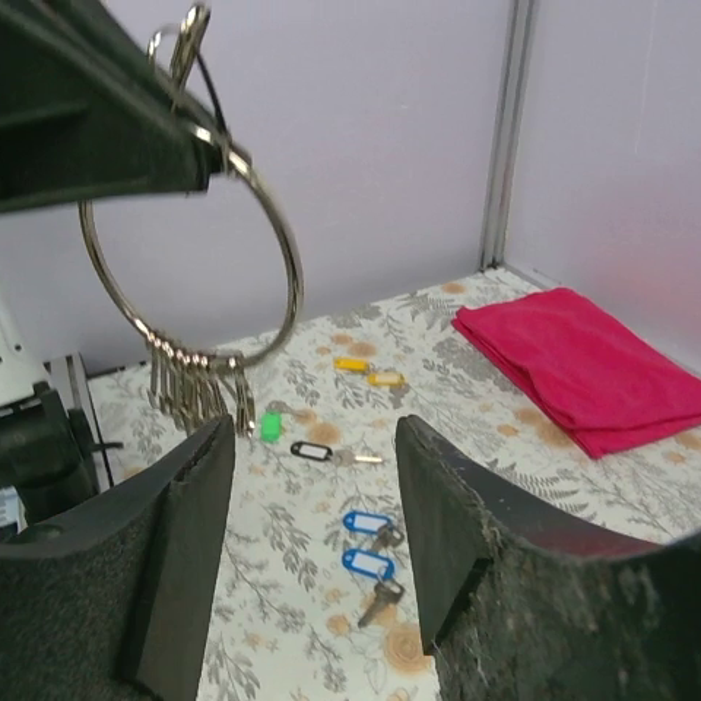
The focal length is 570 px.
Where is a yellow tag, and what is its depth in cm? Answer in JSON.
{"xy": [380, 378], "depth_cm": 73.9}
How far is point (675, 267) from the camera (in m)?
0.744
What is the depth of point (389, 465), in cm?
61.2
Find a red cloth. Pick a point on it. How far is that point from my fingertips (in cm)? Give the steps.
Where the fingertips would meet: pixel (316, 428), depth ~ 14.9 cm
Red cloth: pixel (603, 386), depth ~ 68.0 cm
Forward = object depth - fingertip depth = 68.0 - 14.9 = 53.1 cm
Right of the fingertips ~ 34.1 cm
Down from the fingertips ~ 1.6 cm
Distance = sqrt(forward**2 + right**2 + down**2) = sqrt(53.1**2 + 34.1**2 + 1.6**2) = 63.1 cm
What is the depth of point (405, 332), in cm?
83.4
